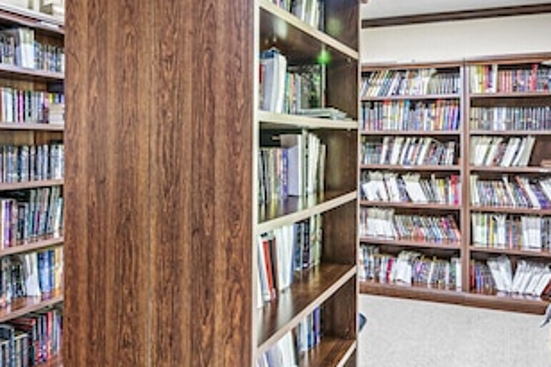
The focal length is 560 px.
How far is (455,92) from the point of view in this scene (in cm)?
443

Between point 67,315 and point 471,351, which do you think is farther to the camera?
point 471,351

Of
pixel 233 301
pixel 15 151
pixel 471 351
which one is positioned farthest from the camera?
pixel 471 351

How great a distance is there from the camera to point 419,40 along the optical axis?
477 centimetres

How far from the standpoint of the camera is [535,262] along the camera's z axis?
4.37m

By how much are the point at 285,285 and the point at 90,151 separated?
30.9 inches

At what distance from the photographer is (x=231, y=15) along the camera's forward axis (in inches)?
51.9

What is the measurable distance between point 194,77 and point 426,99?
3.51 meters

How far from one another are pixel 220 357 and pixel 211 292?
153mm

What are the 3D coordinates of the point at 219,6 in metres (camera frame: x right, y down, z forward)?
(-0.13, -0.42, 1.33)

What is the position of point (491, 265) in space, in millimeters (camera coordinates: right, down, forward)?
(1697, 640, 4408)

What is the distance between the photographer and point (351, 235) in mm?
2275

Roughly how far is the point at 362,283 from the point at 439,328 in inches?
38.4

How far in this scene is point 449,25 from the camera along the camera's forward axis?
4.64 meters

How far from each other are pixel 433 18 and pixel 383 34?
46cm

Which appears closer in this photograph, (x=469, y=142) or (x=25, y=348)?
(x=25, y=348)

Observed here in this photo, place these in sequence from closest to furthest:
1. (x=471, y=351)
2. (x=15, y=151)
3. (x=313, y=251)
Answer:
(x=313, y=251)
(x=15, y=151)
(x=471, y=351)

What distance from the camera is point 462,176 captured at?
4396mm

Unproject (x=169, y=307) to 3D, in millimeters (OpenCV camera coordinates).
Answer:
(-261, 302, 1424)

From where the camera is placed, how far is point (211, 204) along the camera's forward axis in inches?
53.7

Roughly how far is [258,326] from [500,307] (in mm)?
3359

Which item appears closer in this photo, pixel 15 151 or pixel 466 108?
pixel 15 151

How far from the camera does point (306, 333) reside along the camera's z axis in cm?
216
